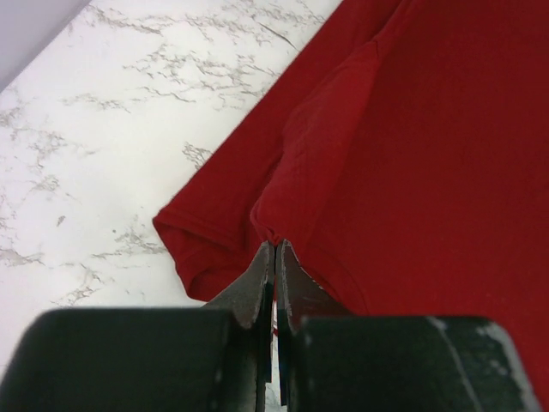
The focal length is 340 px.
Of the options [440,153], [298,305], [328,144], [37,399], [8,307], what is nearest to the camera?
[37,399]

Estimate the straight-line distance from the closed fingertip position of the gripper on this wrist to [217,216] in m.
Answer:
0.170

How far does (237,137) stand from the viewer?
1.073 feet

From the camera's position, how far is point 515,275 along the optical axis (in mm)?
278

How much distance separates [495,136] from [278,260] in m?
0.280

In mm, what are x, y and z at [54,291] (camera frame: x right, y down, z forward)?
(-223, 83, 329)

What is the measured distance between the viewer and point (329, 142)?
10.02 inches

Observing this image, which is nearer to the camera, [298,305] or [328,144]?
[298,305]

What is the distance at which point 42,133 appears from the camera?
1.200 ft

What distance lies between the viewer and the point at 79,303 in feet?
1.062

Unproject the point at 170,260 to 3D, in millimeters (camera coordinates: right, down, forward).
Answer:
(-104, 51, 321)

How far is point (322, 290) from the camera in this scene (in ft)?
0.303

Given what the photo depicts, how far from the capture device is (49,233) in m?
0.342

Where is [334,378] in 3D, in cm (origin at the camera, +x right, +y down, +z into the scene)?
(0.5, 1.5, 3.0)

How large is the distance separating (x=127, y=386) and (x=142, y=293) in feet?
1.043

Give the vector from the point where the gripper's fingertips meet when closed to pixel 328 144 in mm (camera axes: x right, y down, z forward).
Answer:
(39, -66, 105)

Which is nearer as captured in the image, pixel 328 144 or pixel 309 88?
pixel 328 144

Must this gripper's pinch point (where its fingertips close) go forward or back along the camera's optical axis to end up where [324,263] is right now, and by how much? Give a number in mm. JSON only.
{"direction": "forward", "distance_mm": 144}

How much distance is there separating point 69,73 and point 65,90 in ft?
0.070

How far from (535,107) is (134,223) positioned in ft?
1.291

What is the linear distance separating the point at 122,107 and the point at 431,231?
1.100 feet

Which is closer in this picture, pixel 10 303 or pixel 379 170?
pixel 379 170

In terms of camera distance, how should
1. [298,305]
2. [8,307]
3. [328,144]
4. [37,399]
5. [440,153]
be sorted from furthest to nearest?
[8,307], [440,153], [328,144], [298,305], [37,399]

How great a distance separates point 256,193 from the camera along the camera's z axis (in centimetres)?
31.5

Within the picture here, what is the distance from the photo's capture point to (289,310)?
78 mm

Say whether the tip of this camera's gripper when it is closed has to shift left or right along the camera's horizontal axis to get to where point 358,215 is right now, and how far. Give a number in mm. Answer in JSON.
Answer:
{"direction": "right", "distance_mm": 72}

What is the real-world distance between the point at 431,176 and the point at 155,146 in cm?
27.0
